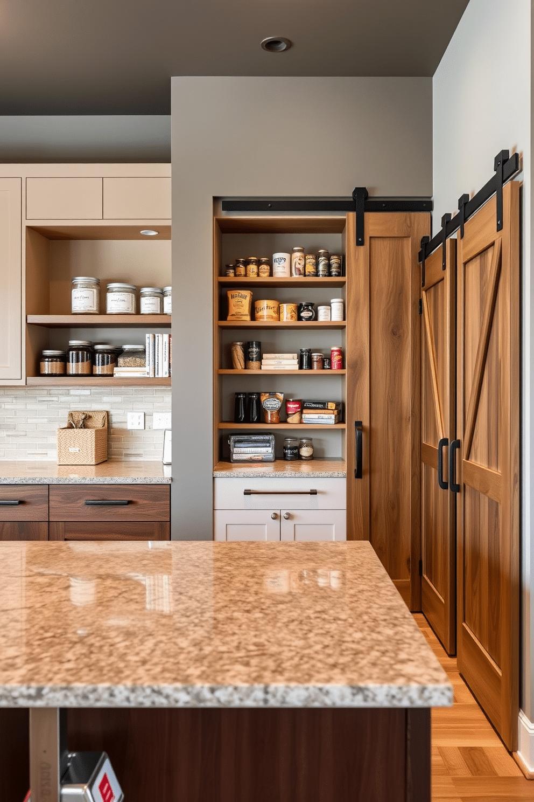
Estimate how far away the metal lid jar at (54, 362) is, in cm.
347.9
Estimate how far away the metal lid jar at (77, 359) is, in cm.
348.8
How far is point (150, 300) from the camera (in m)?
3.475
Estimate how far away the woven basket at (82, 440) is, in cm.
343.9
